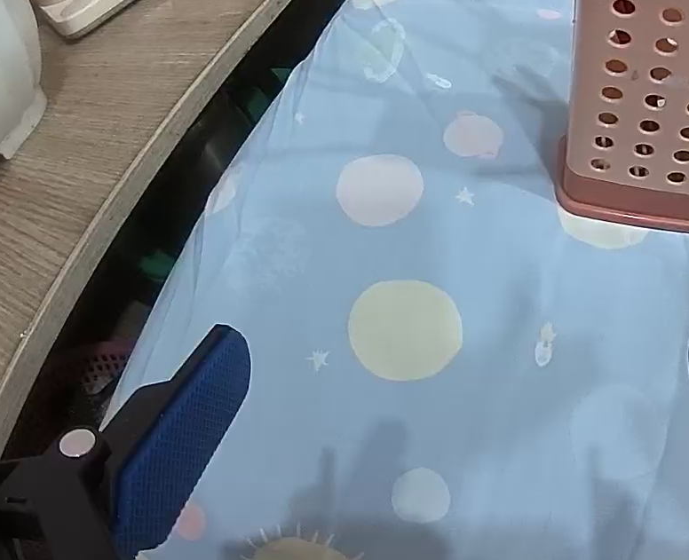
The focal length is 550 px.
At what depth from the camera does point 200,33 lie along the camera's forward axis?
0.371 m

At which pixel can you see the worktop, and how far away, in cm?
(464, 299), 25.1 cm

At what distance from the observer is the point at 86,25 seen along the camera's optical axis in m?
0.416

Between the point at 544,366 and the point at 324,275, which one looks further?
the point at 324,275

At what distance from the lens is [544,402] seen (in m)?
0.217

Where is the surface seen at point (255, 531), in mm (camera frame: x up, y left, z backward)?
(-111, 43, -220)

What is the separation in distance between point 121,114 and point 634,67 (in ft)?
1.024

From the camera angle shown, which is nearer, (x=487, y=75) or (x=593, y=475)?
(x=593, y=475)

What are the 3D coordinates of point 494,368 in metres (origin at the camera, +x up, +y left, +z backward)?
(-0.040, -0.063, -0.231)

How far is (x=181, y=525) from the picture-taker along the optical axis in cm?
22.9

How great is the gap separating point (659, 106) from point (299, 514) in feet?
0.755

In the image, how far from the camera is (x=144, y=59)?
37.3 centimetres

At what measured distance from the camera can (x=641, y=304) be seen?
8.81 inches

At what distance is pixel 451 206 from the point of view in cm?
27.7

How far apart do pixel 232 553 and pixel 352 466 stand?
0.069 metres

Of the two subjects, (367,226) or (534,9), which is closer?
(367,226)

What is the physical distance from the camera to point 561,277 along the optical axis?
242 millimetres

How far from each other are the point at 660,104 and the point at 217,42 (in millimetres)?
297
